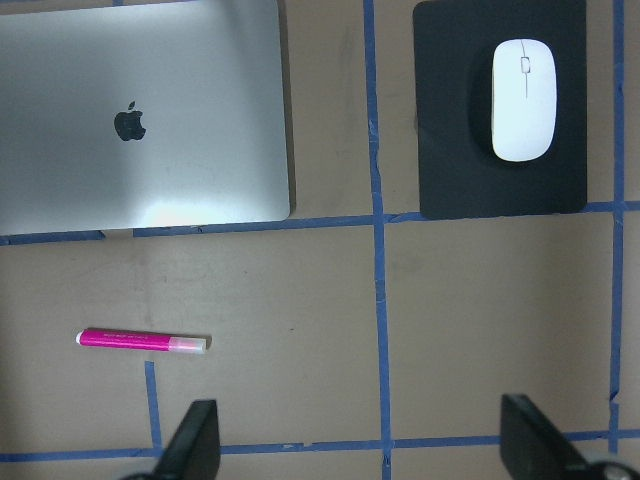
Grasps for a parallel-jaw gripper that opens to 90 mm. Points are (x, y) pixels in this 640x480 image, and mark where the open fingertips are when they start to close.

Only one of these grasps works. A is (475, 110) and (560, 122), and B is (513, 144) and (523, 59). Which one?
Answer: A

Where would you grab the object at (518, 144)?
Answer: [[476, 103], [560, 100]]

